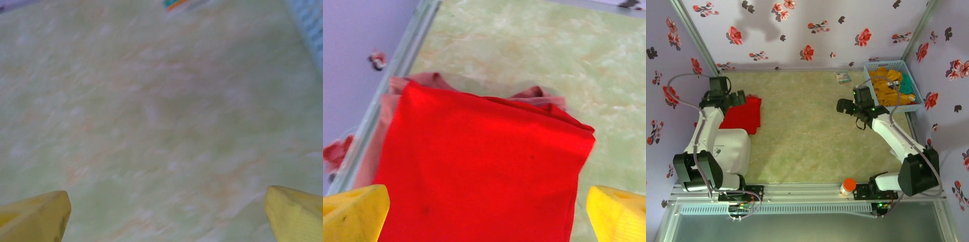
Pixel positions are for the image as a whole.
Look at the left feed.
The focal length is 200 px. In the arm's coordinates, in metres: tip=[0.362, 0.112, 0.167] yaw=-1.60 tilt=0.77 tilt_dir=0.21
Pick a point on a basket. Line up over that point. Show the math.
Basket: pixel (308, 26)
Spot straight below the gripper: (196, 189)
Gap right in the image ≈ 0.153 m
Gap up in the image ≈ 0.189 m
Image right, in the arm's axes = (cos(yaw), sin(yaw)) = (cos(-1.60), sin(-1.60)) = (-0.029, -1.000)
Image up, in the arm's axes = (-sin(yaw), cos(yaw)) = (1.000, -0.029)
Move = gap right · image right + gap up · image up = 0.153 · (-0.029, -1.000) + 0.189 · (1.000, -0.029) = (0.185, -0.158) m
Goal = tip + move = (0.362, 0.112) + (0.185, -0.158) = (0.547, -0.046) m
Length of the move = √(0.185² + (-0.158)²) = 0.243 m
Lined up already (within 0.02 m)? 0.243 ≥ 0.02, so no
